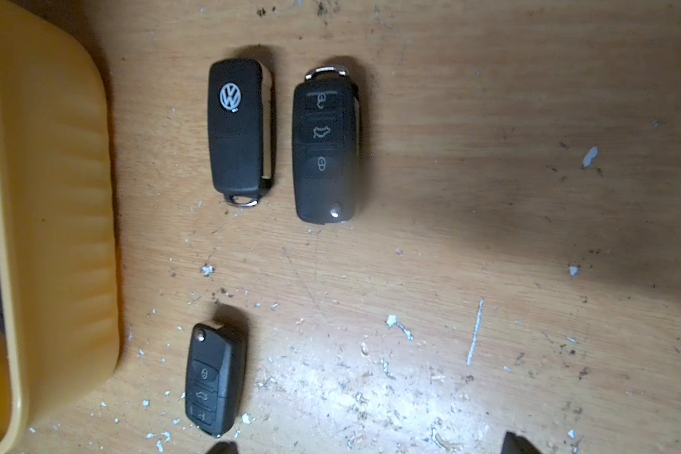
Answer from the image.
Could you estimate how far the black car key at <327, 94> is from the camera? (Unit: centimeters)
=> 15.3 centimeters
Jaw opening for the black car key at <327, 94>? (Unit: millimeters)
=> 32 millimeters
